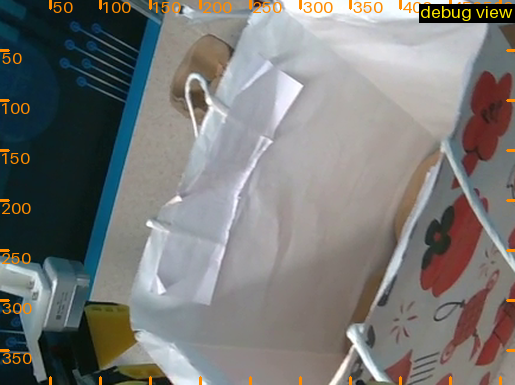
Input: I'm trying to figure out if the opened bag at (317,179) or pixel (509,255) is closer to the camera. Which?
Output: pixel (509,255)
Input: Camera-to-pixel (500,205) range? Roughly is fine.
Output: 24cm
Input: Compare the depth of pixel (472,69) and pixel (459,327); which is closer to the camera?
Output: pixel (472,69)
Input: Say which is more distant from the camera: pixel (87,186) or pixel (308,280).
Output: pixel (87,186)
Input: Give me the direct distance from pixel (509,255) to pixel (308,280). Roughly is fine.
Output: 20cm
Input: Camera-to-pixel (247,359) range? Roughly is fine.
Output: 30cm
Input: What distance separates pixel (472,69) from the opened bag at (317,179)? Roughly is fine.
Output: 17cm
